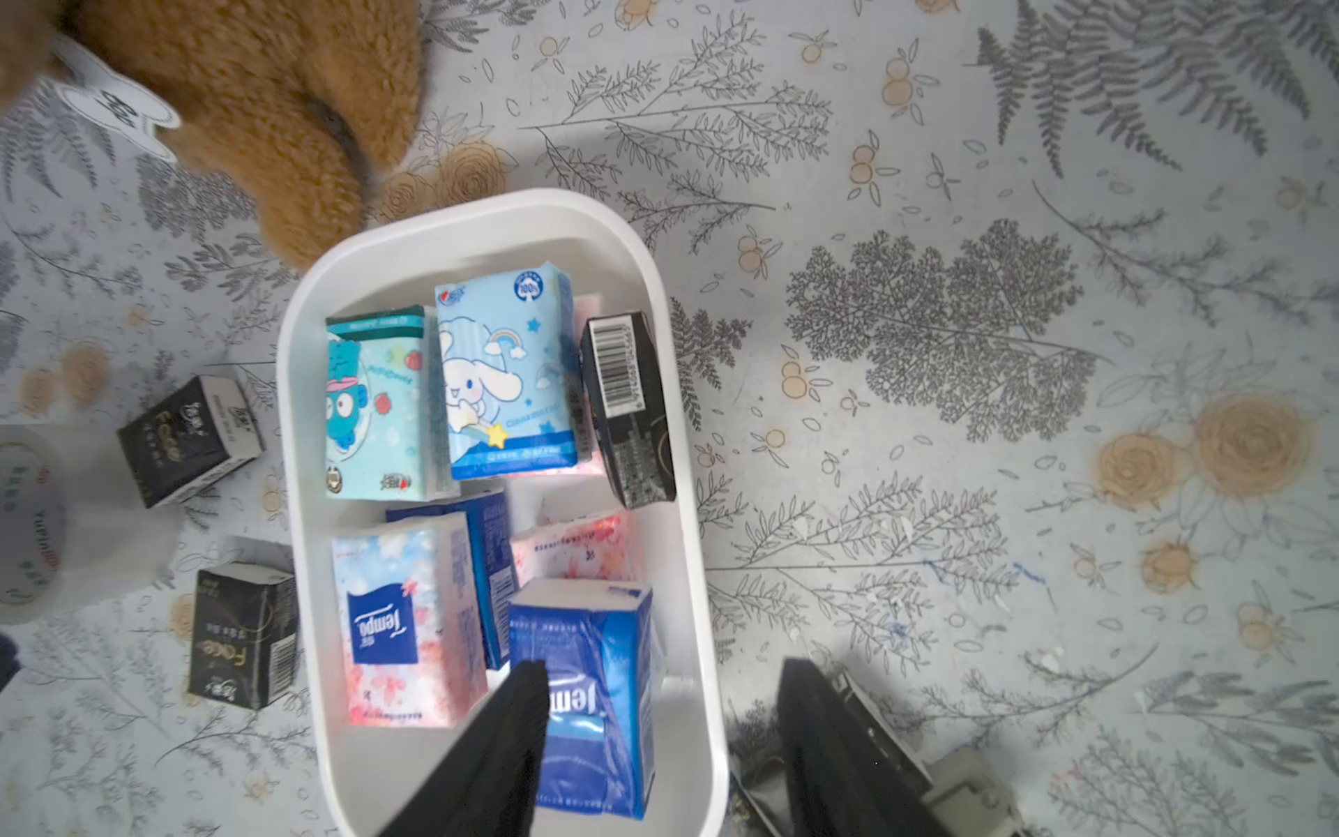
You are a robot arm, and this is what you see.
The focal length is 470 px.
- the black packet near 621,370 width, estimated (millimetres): 25
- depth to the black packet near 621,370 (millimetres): 161
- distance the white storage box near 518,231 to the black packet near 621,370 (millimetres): 72
